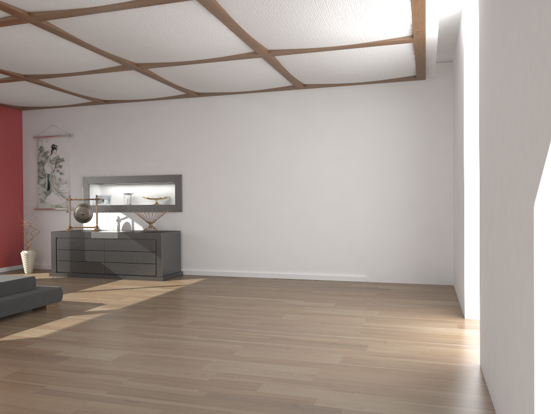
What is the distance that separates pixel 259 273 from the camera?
6.38 meters

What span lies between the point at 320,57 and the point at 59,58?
2.44 m

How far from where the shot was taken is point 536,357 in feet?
4.67

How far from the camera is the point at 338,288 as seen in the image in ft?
18.2

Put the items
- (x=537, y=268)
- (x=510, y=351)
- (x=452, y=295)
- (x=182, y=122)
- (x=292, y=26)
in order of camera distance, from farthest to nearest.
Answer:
(x=182, y=122) > (x=452, y=295) > (x=292, y=26) > (x=510, y=351) > (x=537, y=268)

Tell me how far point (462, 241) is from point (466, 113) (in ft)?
3.56

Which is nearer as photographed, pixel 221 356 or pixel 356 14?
pixel 221 356

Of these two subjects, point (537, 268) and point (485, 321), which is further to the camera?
point (485, 321)

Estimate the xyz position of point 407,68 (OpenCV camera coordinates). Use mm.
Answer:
(1366, -1438, 5084)

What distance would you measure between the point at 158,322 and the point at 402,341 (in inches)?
76.4

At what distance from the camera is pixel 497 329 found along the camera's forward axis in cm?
220

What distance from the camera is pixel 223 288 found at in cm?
561

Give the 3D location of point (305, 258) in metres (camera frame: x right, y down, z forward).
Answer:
(0.39, 0.66, 6.22)

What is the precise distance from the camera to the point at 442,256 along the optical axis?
18.8ft

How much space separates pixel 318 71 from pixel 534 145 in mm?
3850

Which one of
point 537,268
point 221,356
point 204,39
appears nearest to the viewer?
point 537,268

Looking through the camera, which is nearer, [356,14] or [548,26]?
[548,26]

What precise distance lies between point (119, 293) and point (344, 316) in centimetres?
256

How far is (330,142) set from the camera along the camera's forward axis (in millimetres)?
6113

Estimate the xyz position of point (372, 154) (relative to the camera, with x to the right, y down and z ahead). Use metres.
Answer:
(1.18, -0.64, 5.96)

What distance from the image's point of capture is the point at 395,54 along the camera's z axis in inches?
181

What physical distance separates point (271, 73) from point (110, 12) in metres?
2.04

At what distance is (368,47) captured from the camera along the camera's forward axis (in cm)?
442
